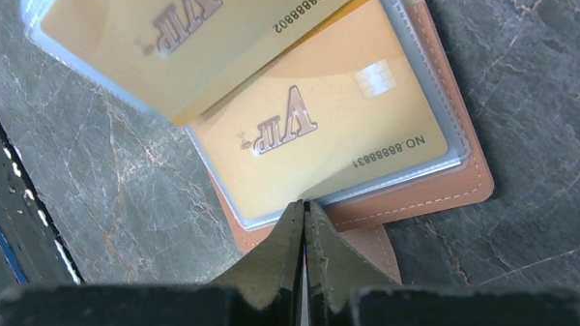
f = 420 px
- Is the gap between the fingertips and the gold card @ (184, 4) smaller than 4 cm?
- No.
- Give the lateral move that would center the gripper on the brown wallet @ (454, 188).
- Right 4.5 cm.
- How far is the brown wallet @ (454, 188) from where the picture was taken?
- 12.4 cm.
